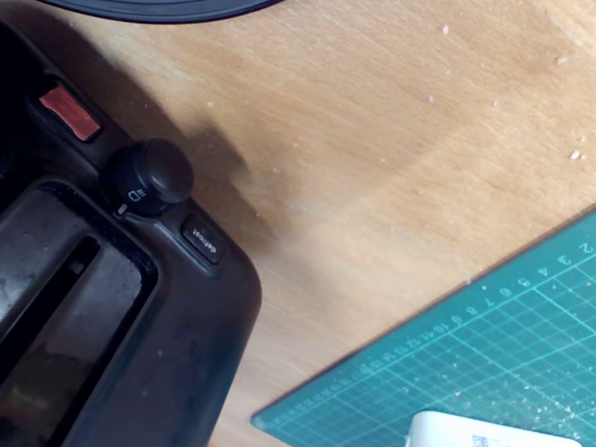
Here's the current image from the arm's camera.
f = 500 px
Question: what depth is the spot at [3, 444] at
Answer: 6.9 in

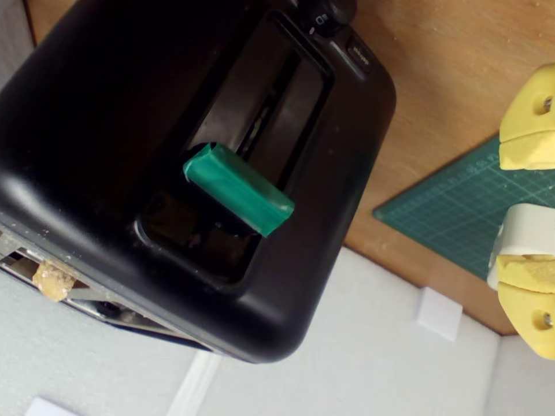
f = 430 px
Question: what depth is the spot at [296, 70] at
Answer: 12.0 in

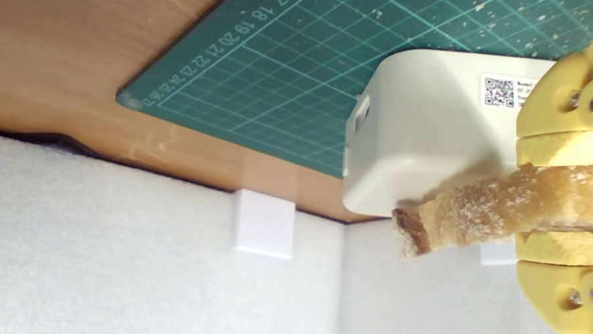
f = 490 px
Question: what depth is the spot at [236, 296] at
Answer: 19.9 in

